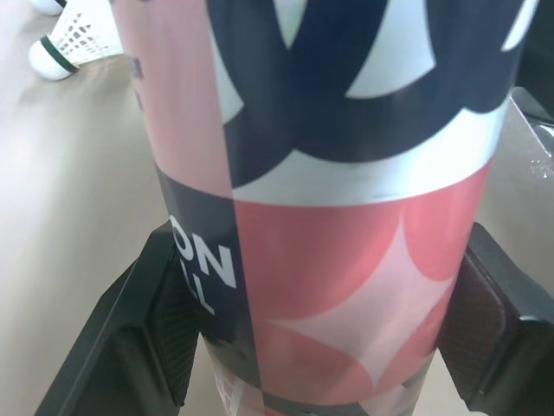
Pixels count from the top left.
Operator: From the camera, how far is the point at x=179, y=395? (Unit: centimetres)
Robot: 6.6 cm
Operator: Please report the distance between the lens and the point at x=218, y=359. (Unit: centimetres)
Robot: 6.9 cm
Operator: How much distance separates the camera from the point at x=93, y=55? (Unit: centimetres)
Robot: 23.6 cm
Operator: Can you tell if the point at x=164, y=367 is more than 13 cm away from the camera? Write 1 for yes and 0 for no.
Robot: 0
